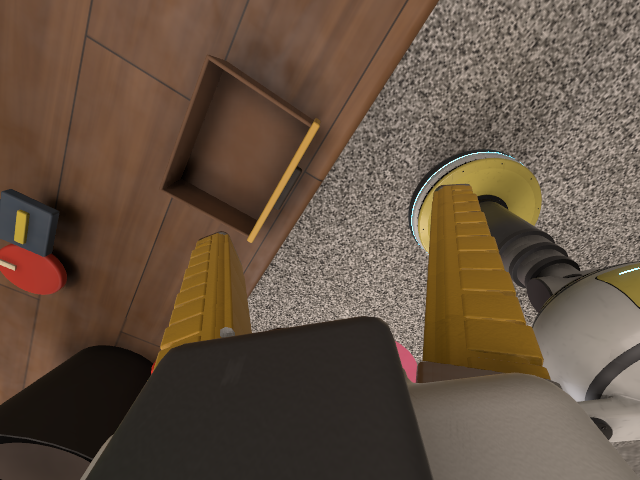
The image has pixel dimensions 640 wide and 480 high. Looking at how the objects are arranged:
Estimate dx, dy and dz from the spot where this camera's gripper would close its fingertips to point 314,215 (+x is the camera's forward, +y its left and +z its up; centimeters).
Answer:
(115.7, 3.3, 11.2)

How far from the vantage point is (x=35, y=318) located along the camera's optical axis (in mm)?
503

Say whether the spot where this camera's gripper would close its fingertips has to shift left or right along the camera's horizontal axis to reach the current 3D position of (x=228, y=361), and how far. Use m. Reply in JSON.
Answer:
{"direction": "left", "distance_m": 0.017}

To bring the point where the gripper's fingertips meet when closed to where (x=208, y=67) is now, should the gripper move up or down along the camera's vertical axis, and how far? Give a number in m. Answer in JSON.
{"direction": "up", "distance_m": 0.164}

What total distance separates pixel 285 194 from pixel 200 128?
0.440 feet

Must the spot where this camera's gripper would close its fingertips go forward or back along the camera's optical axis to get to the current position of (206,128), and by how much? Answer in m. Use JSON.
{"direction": "forward", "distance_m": 0.170}

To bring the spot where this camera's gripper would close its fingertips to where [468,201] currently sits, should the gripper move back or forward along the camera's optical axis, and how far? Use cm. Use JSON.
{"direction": "back", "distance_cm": 4.3}

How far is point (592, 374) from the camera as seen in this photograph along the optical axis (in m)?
0.447

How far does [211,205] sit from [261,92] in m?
0.156

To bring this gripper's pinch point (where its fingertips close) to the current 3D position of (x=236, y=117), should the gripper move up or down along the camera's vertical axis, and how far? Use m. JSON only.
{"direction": "up", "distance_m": 0.143}

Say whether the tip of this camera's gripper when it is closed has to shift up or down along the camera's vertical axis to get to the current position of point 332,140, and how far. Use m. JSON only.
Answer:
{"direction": "up", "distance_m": 0.120}

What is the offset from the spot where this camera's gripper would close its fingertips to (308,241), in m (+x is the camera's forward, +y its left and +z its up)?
(1.224, 0.065, -0.014)

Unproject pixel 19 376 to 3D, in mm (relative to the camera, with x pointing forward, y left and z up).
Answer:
(583, 640, -291)

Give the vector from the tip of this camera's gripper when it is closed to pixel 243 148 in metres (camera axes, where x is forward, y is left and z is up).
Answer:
(0.180, 0.104, 0.110)

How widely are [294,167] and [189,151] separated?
143 millimetres

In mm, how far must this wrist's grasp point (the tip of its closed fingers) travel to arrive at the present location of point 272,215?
243

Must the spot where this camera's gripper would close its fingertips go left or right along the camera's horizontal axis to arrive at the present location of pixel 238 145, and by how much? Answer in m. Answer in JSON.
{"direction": "left", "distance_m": 0.110}

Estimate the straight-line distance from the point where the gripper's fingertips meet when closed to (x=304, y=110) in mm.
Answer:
224

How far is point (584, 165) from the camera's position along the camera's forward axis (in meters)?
1.192

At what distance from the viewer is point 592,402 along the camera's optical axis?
433 millimetres
